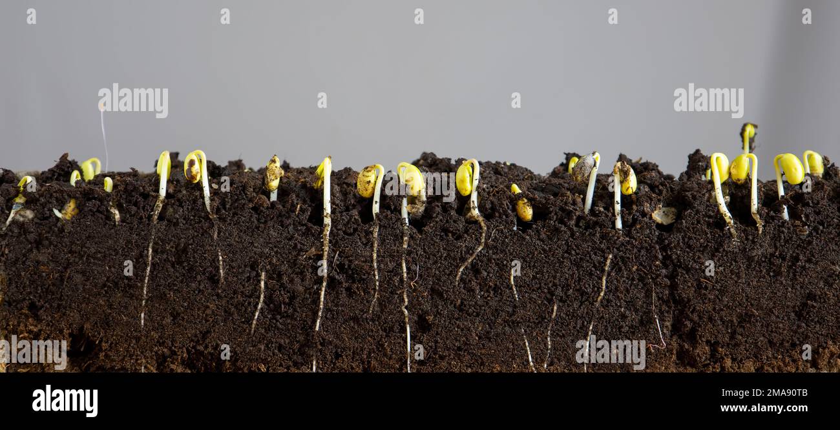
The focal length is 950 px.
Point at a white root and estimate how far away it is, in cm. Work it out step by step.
Location: (326, 248)
Edges: (316, 370), (329, 159)
Apparent size = sqrt((329 - 316)**2 + (370 - 159)**2) = 211 px
Actual size ~ 10.0 cm
Distance = focal length * actual size / apparent size = 950 * 10.0 / 211 = 45.0 cm
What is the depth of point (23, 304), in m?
0.454
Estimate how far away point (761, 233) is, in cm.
46.7
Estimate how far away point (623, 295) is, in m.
0.467
